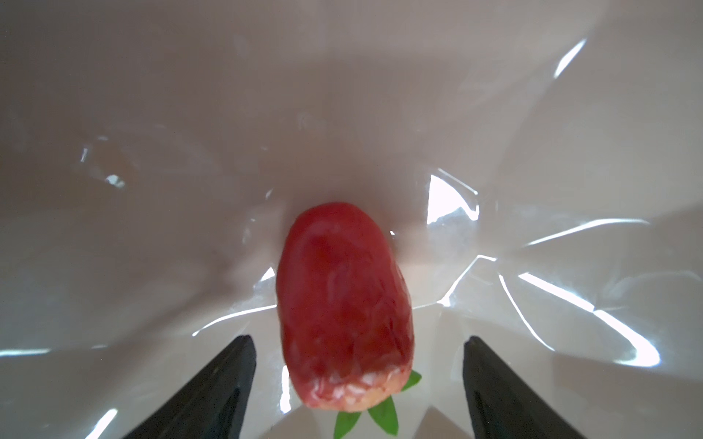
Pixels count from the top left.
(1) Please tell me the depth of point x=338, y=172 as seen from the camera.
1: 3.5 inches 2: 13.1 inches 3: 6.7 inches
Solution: 1
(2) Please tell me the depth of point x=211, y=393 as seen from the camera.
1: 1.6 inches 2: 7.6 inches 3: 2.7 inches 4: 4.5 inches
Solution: 3
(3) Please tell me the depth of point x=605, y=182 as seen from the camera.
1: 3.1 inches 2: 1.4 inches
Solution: 1
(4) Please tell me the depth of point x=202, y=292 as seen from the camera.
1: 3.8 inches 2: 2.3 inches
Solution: 1
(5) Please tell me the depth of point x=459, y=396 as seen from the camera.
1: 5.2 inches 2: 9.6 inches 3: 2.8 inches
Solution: 1
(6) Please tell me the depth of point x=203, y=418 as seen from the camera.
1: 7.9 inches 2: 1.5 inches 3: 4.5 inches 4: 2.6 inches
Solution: 4
